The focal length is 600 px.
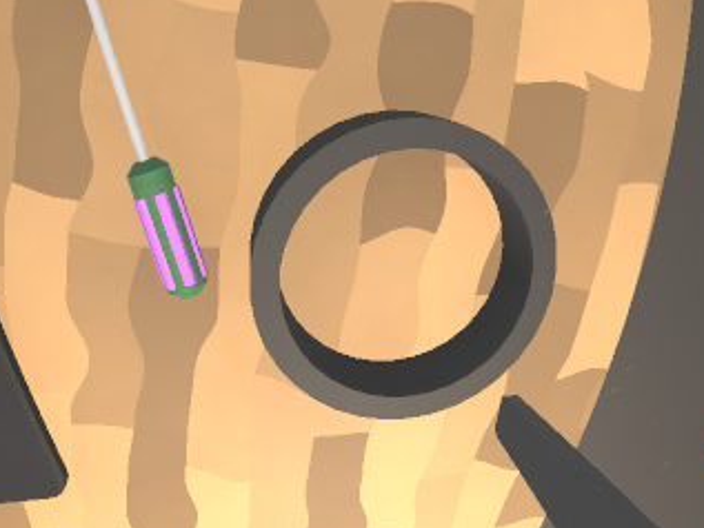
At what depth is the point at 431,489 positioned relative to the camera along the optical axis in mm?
230

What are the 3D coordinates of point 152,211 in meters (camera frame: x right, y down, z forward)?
(-0.056, -0.015, 0.163)

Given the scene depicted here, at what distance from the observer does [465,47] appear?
0.576ft

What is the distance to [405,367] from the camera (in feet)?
0.66

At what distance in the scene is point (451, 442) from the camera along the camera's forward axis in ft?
0.73

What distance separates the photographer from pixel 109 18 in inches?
6.10

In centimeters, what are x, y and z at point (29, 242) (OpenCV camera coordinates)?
(-10.2, -0.7, 17.2)

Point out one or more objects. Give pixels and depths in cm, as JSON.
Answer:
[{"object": "screwdriver", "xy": [147, 174], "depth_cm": 15.9}]

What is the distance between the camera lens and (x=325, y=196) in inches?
7.23

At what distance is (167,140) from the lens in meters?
0.17

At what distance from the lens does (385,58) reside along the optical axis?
0.567 ft
